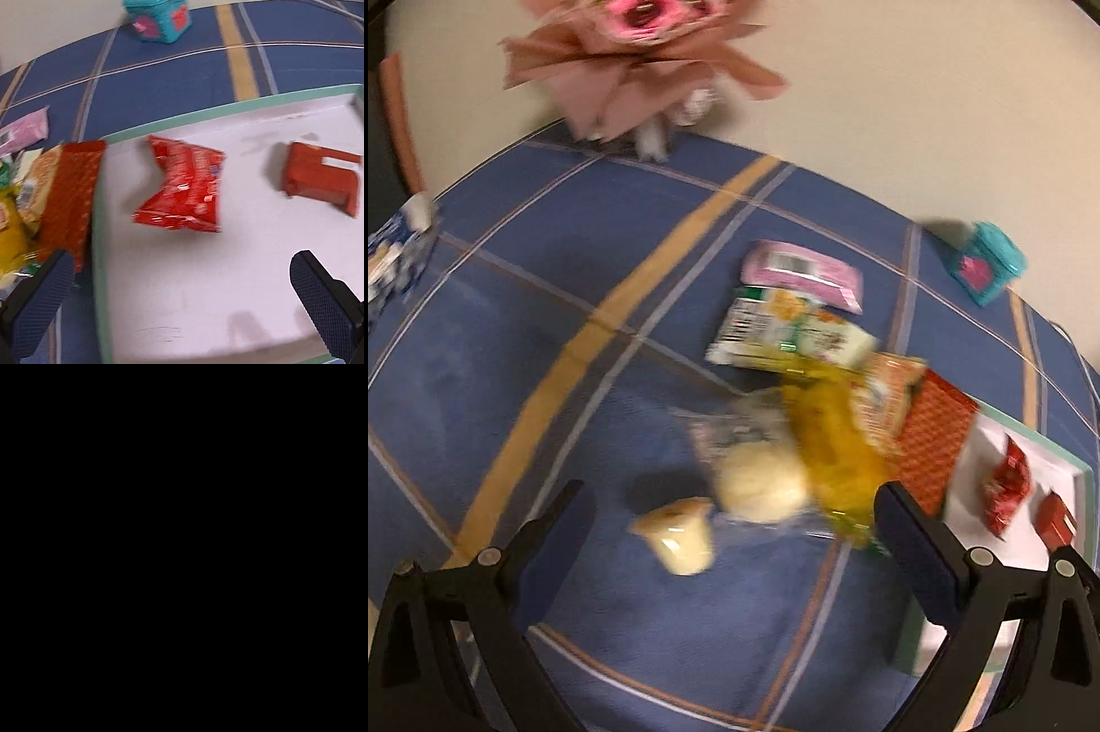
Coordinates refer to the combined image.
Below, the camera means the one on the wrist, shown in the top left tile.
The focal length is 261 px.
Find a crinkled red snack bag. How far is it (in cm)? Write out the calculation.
Location: (182, 189)
Edges: (174, 229), (191, 144)
Size in the image = √((191 − 174)² + (229 − 144)²) = 87 px
Actual size ≈ 7.1 cm
Depth = focal length × actual size ÷ size in the image = 261 × 7.1 ÷ 87 = 21.3 cm
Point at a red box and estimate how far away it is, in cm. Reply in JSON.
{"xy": [323, 179], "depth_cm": 18.8}
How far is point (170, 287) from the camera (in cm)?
20.1
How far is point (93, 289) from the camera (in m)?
0.21
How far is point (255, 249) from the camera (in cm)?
20.1
